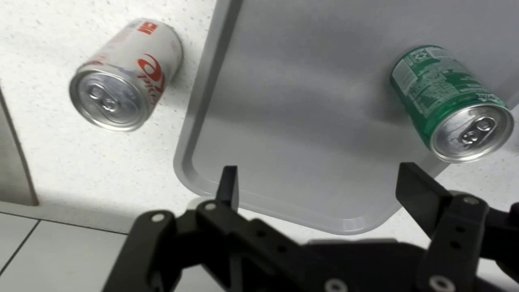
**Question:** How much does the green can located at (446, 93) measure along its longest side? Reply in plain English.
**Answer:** Approximately 4.2 inches.

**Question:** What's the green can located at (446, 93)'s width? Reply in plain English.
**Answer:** Approximately 2.2 inches.

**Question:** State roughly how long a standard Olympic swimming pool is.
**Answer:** A standard Olympic swimming pool is 50 meters long.

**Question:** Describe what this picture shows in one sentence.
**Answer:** A black gripper is above a pale speckled surface with a gray tray, a green can resting on the tray's edge, and a white can with red markings beside the tray.

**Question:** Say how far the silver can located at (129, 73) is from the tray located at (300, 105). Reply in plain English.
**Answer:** approx 7.0 inches

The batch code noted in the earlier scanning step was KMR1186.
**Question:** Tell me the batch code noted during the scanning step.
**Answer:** KMR1186

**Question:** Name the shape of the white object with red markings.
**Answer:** A cylinder

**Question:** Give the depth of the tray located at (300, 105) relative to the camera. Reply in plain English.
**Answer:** The camera is 12.7 inches from the tray located at (300, 105).

